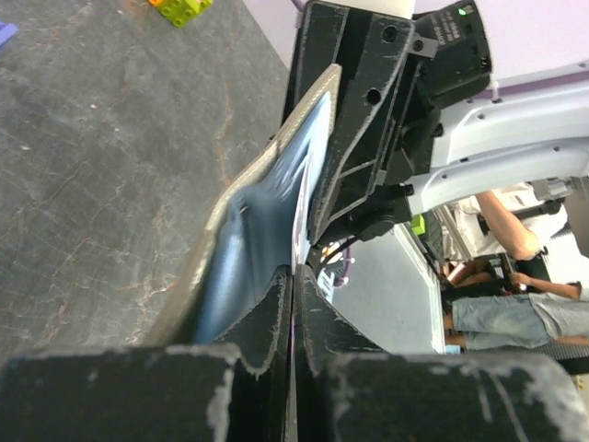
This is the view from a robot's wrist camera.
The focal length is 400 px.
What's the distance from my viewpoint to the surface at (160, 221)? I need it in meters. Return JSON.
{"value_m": 0.335}
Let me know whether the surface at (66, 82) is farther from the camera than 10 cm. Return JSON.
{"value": true}
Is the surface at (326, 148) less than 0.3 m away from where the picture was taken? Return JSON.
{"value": true}
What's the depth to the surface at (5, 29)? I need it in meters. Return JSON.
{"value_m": 0.194}
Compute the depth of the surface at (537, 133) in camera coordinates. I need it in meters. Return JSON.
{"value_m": 0.350}
